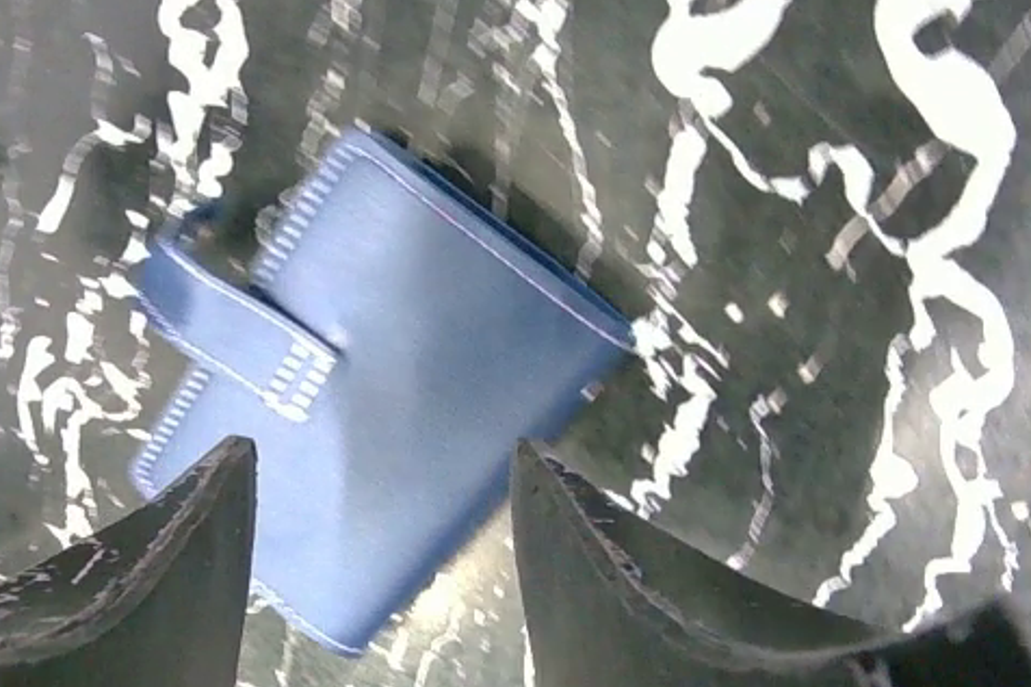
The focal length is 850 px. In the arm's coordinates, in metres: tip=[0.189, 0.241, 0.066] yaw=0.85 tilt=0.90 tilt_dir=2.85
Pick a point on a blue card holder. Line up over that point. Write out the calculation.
Blue card holder: pixel (399, 336)
Spot straight below the gripper: (469, 434)
Gap right in the picture ≈ -0.013 m
Gap up in the picture ≈ 0.021 m
Picture right, in the arm's axes = (cos(yaw), sin(yaw)) = (cos(0.85), sin(0.85)) = (0.660, 0.751)
Picture up, in the arm's axes = (-sin(yaw), cos(yaw)) = (-0.751, 0.660)
Move = gap right * picture right + gap up * picture up = -0.013 * (0.660, 0.751) + 0.021 * (-0.751, 0.660) = (-0.024, 0.004) m
New position = tip + move = (0.189, 0.241) + (-0.024, 0.004) = (0.165, 0.245) m
Length of the move = sqrt((-0.024)^2 + 0.004^2) = 0.024 m
Lined up before the move (within 0.02 m)? 0.024 >= 0.02, so no
